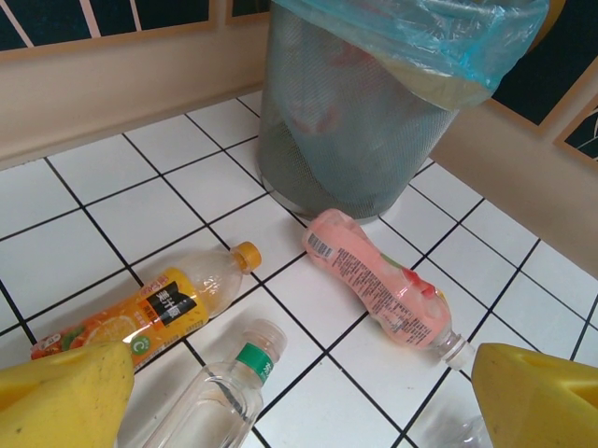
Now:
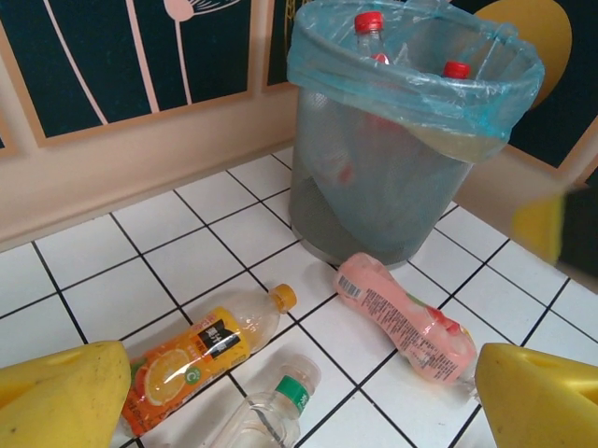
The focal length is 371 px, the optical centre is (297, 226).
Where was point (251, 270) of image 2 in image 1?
[212, 225]
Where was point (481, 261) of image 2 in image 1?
[455, 221]
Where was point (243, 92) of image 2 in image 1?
[204, 22]
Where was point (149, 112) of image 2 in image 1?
[87, 36]
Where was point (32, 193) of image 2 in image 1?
out of view
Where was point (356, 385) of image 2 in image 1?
[324, 351]
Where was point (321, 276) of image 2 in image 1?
[290, 234]
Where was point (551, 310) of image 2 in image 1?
[521, 271]
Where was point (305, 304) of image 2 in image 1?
[270, 264]
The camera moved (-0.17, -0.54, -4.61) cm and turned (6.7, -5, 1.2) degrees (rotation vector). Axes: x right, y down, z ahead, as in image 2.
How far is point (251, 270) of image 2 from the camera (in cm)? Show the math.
Same point in image 1: (212, 225)
Lens distortion: small
With the camera's turn undone = (212, 225) rotated by (-6.7, 5, -1.2) degrees = (246, 270)
Disparity in x = 246 − 251 = -5 px, too small to triangulate
Depth ≈ 49.3 cm
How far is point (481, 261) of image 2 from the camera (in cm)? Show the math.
Same point in image 1: (455, 221)
Lens distortion: small
With the camera's turn undone = (455, 221) rotated by (-6.7, 5, -1.2) degrees = (496, 261)
Disparity in x = 496 − 481 = 15 px
Pixels from centre = 496 − 297 = 199 px
Depth = (focal length × move right − pixels from centre × move ahead) / disparity = (371 × (-0.17) − 199 × (-4.61)) / 15 = (-63.07 − (-917.39)) / 15 = 854.32 / 15 = 57.0 cm
